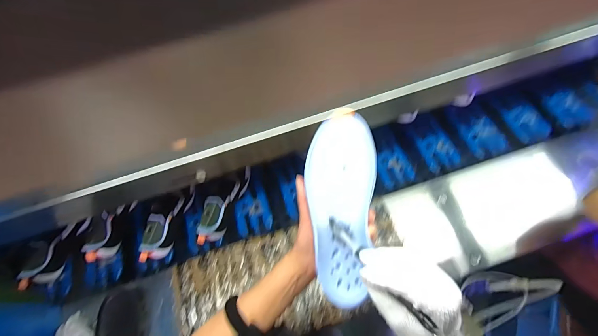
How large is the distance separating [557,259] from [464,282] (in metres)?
0.511

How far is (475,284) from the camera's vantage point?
0.593 meters

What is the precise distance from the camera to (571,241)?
838 millimetres

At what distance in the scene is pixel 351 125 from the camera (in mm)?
403

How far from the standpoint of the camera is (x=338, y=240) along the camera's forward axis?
0.410 metres

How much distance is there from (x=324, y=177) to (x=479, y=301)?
55.6 centimetres

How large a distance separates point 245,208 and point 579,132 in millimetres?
996

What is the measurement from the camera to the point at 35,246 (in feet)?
2.394

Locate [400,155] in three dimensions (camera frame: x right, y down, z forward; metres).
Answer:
(0.293, -0.037, 0.882)

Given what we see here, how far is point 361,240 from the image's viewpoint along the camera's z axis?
40.2 cm

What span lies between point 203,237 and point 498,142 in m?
0.855

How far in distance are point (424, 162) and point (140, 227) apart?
31.50 inches

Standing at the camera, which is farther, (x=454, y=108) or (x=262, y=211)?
(x=454, y=108)

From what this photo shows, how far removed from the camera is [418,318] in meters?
0.317

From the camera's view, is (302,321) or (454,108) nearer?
(302,321)

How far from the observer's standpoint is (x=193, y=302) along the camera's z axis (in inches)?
28.58

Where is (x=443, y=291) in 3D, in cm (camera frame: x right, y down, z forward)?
(15.4, 13.1, 32.4)

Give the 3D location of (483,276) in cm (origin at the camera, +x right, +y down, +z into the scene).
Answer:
(35.5, 20.8, 58.5)

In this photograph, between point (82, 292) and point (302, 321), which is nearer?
point (302, 321)

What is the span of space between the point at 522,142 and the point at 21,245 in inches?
52.18

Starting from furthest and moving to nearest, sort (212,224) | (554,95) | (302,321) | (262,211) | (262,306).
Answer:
(554,95)
(262,211)
(212,224)
(302,321)
(262,306)

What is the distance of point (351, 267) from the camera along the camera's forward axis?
408 millimetres

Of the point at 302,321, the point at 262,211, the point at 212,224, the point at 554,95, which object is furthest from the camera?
the point at 554,95
